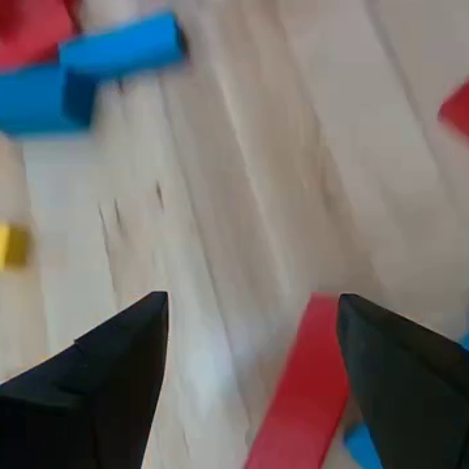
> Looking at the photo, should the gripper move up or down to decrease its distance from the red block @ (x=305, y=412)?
Down.
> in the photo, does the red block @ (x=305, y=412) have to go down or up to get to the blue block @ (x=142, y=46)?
Up.
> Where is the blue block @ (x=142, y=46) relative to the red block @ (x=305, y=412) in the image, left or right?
Left.
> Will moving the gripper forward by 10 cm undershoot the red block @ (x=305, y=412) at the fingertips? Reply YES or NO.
NO.
